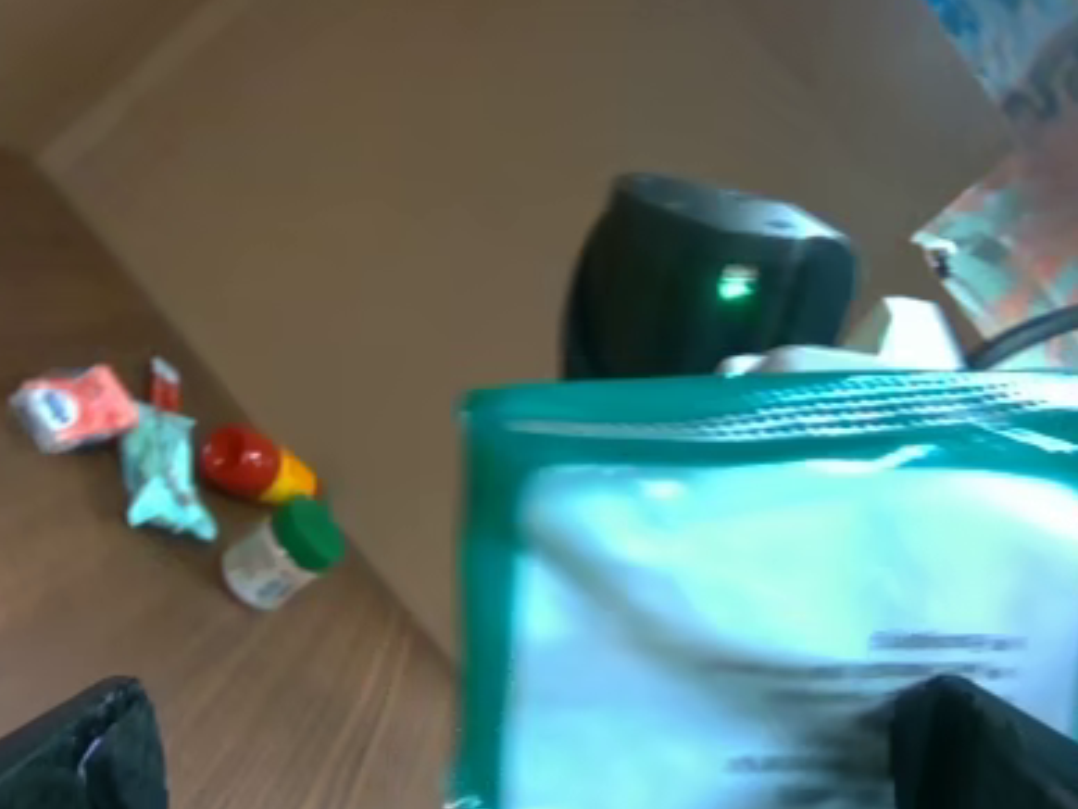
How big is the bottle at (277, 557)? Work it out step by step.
Actual size ~ 10.1 cm
Edges: (232, 592), (330, 518)
Size in pixels = sqrt((330 - 232)**2 + (592 - 518)**2) = 123 px
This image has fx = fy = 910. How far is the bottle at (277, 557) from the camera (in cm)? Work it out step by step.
Depth = focal length * actual size / size in pixels = 910 * 10.1 / 123 = 74.7 cm
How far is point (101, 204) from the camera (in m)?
0.940
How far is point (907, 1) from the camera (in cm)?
88.7
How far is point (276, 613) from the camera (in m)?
0.775
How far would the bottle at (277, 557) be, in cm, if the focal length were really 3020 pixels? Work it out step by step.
Depth = focal length * actual size / size in pixels = 3020 * 10.1 / 123 = 248.0 cm
